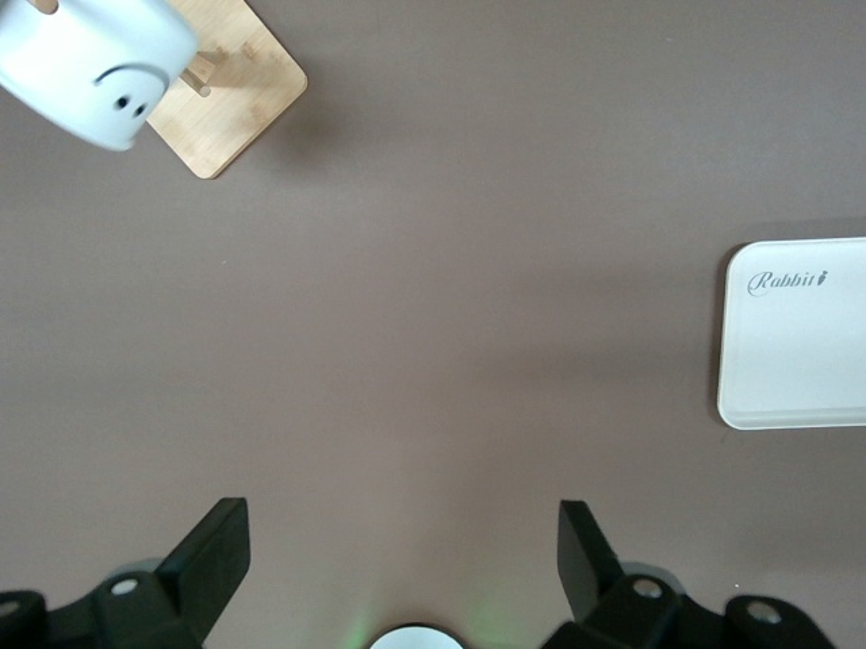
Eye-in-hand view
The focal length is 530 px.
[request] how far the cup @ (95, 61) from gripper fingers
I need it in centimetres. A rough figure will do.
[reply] 30 centimetres
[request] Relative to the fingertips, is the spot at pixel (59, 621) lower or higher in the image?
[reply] lower
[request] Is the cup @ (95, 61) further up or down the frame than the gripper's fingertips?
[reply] up
